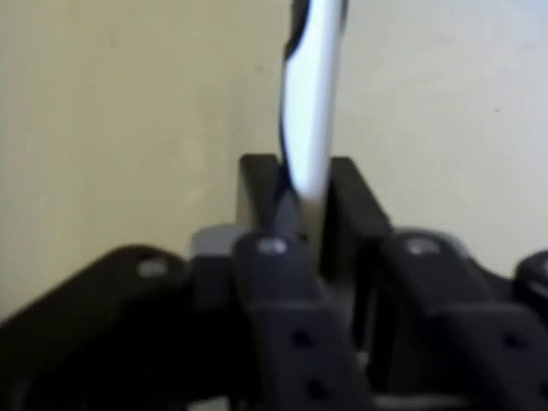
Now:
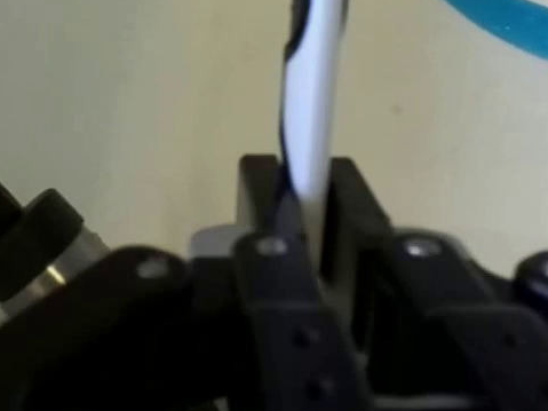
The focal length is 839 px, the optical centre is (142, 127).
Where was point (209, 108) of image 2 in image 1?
[87, 104]
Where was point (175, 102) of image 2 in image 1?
[53, 106]
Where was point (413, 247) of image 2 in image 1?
on the gripper
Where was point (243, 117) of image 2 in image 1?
[120, 107]
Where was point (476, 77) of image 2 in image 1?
hidden
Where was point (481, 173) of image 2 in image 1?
[349, 115]
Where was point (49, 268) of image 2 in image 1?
out of view
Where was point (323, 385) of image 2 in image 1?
on the gripper
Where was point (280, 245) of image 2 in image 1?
on the gripper
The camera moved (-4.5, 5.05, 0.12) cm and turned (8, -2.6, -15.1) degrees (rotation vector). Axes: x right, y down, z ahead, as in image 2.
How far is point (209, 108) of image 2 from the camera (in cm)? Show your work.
In image 1: (87, 104)
Lens distortion: small
Corrected for the turn = (87, 104) rotated by (-8, 2.6, 15.1) degrees = (117, 212)
Shift in y = 212 - 108 = 104 px
Pixels from centre = 212 - 127 = 85 px
Depth = (focal length * move down - pixels from centre * move ahead) / shift = (839 * 5.05 - 85 * 0.12) / 104 = (4236.95 - 10.2) / 104 = 4226.75 / 104 = 40.6 cm
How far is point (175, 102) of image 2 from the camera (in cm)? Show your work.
In image 1: (53, 106)
Lens distortion: small
Corrected for the turn = (53, 106) rotated by (-8, 2.6, 15.1) degrees = (84, 205)
Shift in y = 205 - 102 = 103 px
Pixels from centre = 205 - 127 = 78 px
Depth = (focal length * move down - pixels from centre * move ahead) / shift = (839 * 5.05 - 78 * 0.12) / 103 = (4236.95 - 9.36) / 103 = 4227.59 / 103 = 41.0 cm
